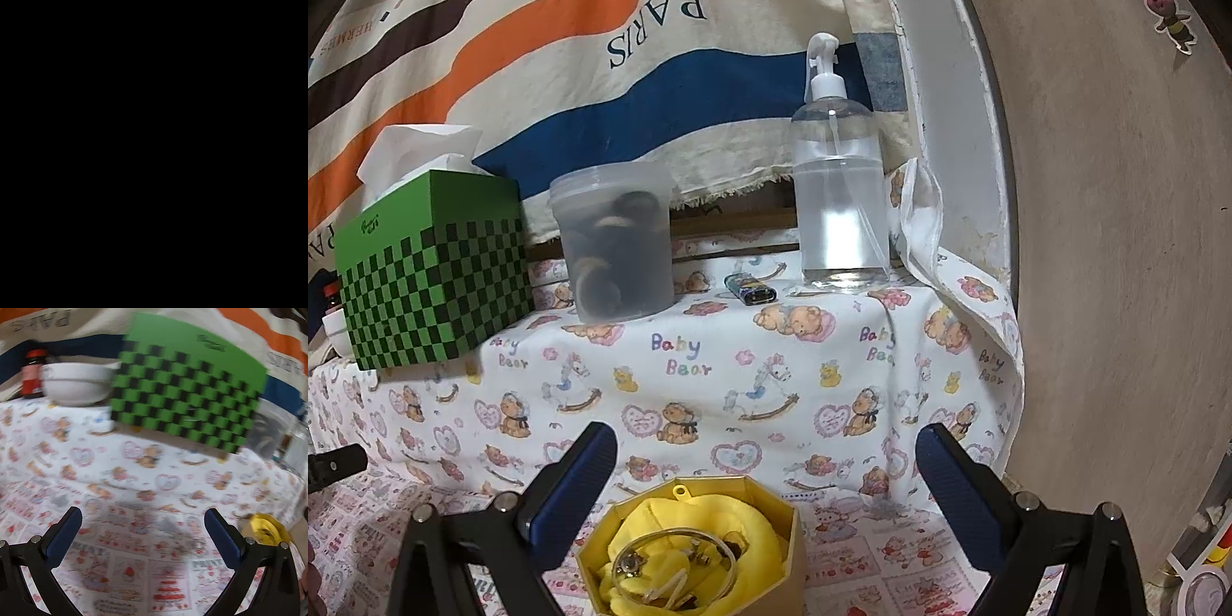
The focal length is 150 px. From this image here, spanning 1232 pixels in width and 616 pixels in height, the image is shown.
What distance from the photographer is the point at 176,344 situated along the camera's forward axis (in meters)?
0.109

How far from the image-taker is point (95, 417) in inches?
6.70

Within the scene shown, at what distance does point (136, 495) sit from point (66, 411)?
17.0 cm

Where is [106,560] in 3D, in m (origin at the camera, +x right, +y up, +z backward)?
(-0.053, -0.116, -0.136)

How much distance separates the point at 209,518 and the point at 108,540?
5.20 inches

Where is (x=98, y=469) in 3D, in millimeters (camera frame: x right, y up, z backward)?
(-81, -12, -202)

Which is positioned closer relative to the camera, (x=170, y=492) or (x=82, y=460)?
(x=82, y=460)

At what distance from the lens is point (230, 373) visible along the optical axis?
0.404ft

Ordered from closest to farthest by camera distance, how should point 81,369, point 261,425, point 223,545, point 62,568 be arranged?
point 223,545 < point 62,568 < point 81,369 < point 261,425

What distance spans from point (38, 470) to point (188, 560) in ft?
0.949

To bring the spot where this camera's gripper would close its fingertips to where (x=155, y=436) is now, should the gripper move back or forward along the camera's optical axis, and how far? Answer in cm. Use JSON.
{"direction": "forward", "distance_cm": 5.4}

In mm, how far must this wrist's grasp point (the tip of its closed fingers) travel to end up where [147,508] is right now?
118

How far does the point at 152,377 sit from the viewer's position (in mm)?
128

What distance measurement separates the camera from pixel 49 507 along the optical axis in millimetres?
172

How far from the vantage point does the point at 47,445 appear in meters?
0.181

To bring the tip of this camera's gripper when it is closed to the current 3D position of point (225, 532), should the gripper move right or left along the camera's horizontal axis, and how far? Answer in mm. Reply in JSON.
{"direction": "right", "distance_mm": 56}

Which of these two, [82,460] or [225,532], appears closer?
[225,532]

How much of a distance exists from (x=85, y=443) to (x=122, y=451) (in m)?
0.054

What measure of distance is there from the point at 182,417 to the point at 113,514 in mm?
167

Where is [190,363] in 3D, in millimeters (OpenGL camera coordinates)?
(39, 99, -120)

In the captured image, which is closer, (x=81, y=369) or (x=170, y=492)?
(x=81, y=369)

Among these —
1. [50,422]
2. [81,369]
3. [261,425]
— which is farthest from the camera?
[261,425]

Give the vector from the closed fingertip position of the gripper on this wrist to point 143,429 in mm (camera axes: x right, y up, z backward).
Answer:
(-2, 79, -49)

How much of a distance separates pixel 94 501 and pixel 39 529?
0.104 metres

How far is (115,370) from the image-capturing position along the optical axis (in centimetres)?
16.2

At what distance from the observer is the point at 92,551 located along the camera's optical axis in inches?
5.51

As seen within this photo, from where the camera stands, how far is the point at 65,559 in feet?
0.378
